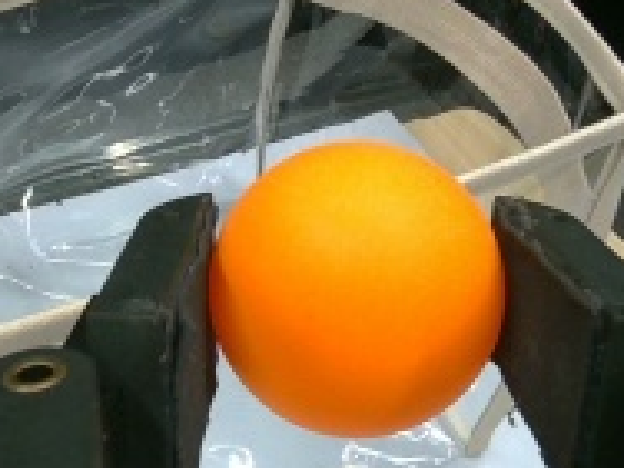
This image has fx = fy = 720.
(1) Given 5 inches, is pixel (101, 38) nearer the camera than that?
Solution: no
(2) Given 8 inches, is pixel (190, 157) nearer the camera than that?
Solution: no
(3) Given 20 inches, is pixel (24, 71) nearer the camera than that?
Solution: yes
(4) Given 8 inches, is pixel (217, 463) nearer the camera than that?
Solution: no
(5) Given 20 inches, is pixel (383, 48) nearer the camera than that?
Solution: yes
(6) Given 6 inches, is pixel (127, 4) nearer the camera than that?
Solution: no
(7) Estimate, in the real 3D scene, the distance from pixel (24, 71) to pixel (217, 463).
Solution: 7.8 inches
